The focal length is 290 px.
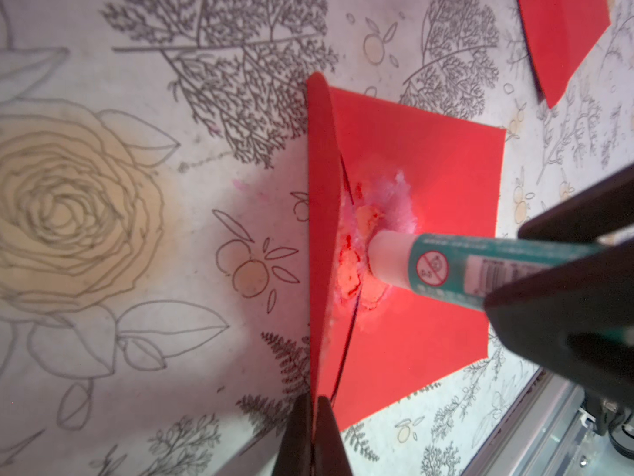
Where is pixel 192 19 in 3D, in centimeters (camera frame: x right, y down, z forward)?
(-3.0, -4.9, 7.0)

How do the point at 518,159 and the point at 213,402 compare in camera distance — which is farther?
the point at 518,159

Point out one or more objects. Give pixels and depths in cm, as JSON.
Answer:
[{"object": "glue stick", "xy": [456, 262], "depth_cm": 7.4}]

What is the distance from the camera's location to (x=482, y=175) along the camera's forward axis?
133mm

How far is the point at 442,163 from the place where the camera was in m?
0.117

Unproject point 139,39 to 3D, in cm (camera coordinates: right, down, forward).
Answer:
(-3.9, -4.1, 6.5)

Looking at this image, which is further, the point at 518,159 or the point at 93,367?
the point at 518,159

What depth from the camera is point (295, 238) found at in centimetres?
9.0

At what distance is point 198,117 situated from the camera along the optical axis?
0.073m

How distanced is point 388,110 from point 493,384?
0.153m

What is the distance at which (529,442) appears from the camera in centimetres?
19.1

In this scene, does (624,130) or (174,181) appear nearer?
(174,181)

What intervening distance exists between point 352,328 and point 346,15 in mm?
95

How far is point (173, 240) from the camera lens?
7.2cm

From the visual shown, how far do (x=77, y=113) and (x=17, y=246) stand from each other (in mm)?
27

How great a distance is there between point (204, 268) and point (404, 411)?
103mm

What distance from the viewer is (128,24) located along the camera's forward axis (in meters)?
0.064

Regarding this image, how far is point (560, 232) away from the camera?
0.071m
